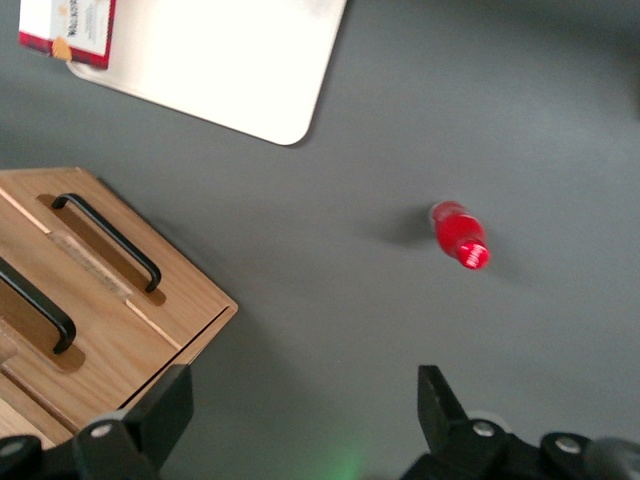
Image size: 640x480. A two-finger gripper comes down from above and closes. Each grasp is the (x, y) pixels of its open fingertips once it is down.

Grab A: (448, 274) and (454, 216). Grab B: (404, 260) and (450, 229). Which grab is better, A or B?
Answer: A

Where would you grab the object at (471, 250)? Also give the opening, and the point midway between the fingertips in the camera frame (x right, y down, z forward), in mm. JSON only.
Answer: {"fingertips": [[441, 260], [488, 228]], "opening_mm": 57, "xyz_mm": [144, 5, 396]}

